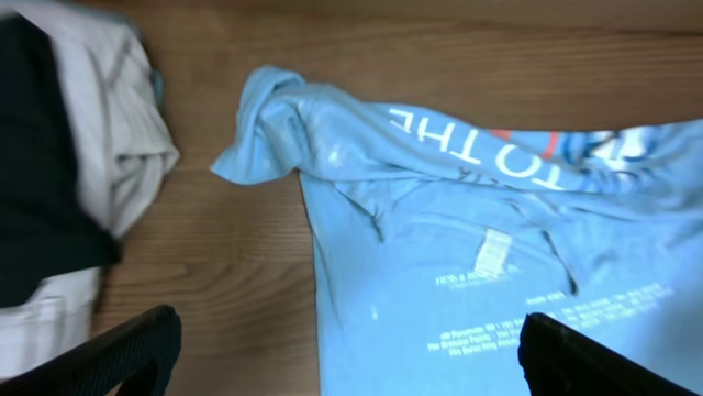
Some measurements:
**Determine whether the small tag is wider than 0.01m.**
yes

**Give me the longest visible dimension of the small tag.**
0.045m

**Tell which is farther away: the black garment located at (55, 242) or the small tag.**
the small tag

